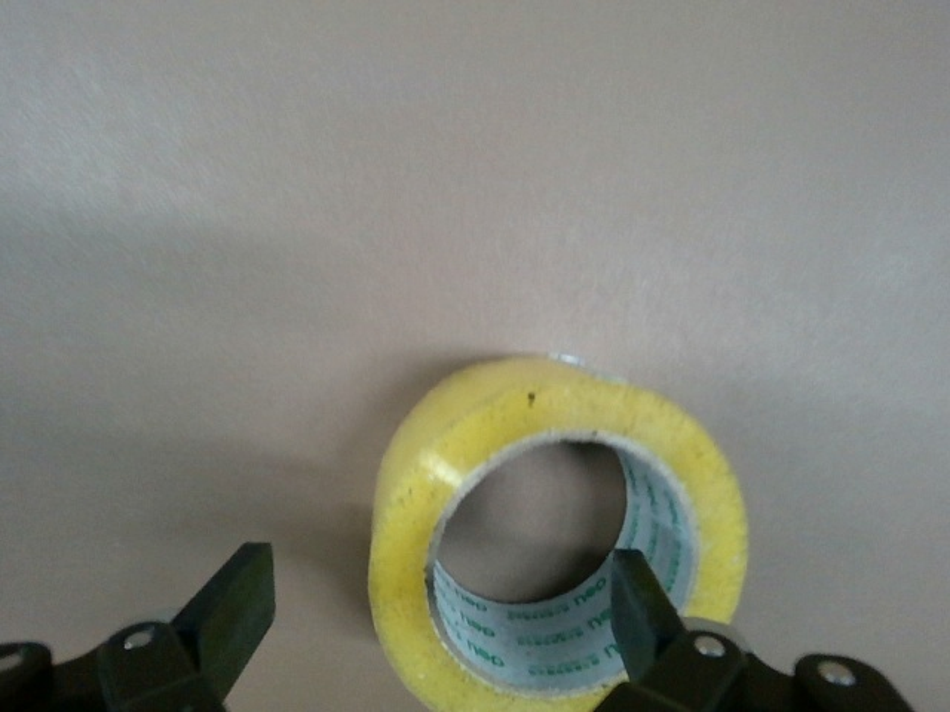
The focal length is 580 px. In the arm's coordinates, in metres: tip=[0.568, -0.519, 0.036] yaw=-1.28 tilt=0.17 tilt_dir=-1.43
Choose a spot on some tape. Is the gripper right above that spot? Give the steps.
Tape: at (466, 651)
Where the gripper would land: (443, 579)
Gap right in the image ≈ 0.007 m
Gap up in the image ≈ -0.025 m
Image right, in the arm's axes = (cos(yaw), sin(yaw)) = (cos(-1.28), sin(-1.28)) = (0.287, -0.958)
Image up, in the arm's axes = (-sin(yaw), cos(yaw)) = (0.958, 0.287)
Move = gap right × image right + gap up × image up = 0.007 × (0.287, -0.958) + (-0.025) × (0.958, 0.287) = (-0.022, -0.014) m
Goal = tip + move = (0.568, -0.519) + (-0.022, -0.014) = (0.546, -0.533) m
Length of the move = √((-0.022)² + (-0.014)²) = 0.026 m
Lined up (within 0.02 m)? 0.026 ≥ 0.02, so no
